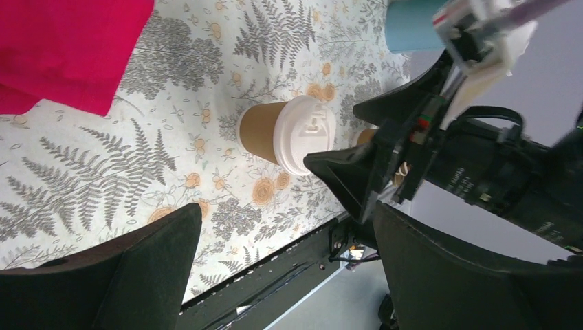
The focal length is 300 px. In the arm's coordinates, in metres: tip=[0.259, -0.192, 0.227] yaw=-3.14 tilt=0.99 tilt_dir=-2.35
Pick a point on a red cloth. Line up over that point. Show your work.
Red cloth: at (67, 38)
Where the gripper would land: (130, 151)
Gap right in the image ≈ -0.040 m
Gap up in the image ≈ 0.098 m
Image right, in the arm's axes = (cos(yaw), sin(yaw)) = (cos(-3.14), sin(-3.14)) = (-1.000, -0.002)
Image up, in the arm's axes = (-sin(yaw), cos(yaw)) = (0.002, -1.000)
Move = gap right × image right + gap up × image up = -0.040 × (-1.000, -0.002) + 0.098 × (0.002, -1.000) = (0.040, -0.098) m
Target = tip + move = (0.259, -0.192) + (0.040, -0.098) = (0.299, -0.290) m
Length of the move = √(0.040² + (-0.098)²) = 0.106 m
Already lined up (within 0.02 m)? 0.106 ≥ 0.02, so no
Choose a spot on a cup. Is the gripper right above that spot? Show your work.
Cup: at (286, 130)
Where the gripper would land: (130, 151)
Gap right in the image ≈ 0.119 m
Gap up in the image ≈ 0.020 m
Image right, in the arm's axes = (cos(yaw), sin(yaw)) = (cos(-3.14), sin(-3.14)) = (-1.000, -0.002)
Image up, in the arm's axes = (-sin(yaw), cos(yaw)) = (0.002, -1.000)
Move = gap right × image right + gap up × image up = 0.119 × (-1.000, -0.002) + 0.020 × (0.002, -1.000) = (-0.119, -0.020) m
Target = tip + move = (0.259, -0.192) + (-0.119, -0.020) = (0.140, -0.212) m
Length of the move = √((-0.119)² + (-0.020)²) = 0.121 m
Lined up (within 0.02 m)? 0.121 ≥ 0.02, so no
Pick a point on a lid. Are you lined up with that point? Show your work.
Lid: at (304, 130)
Where the gripper would land: (130, 151)
Gap right in the image ≈ 0.142 m
Gap up in the image ≈ 0.018 m
Image right, in the arm's axes = (cos(yaw), sin(yaw)) = (cos(-3.14), sin(-3.14)) = (-1.000, -0.002)
Image up, in the arm's axes = (-sin(yaw), cos(yaw)) = (0.002, -1.000)
Move = gap right × image right + gap up × image up = 0.142 × (-1.000, -0.002) + 0.018 × (0.002, -1.000) = (-0.142, -0.018) m
Target = tip + move = (0.259, -0.192) + (-0.142, -0.018) = (0.117, -0.210) m
Length of the move = √((-0.142)² + (-0.018)²) = 0.143 m
Lined up (within 0.02 m)? 0.143 ≥ 0.02, so no
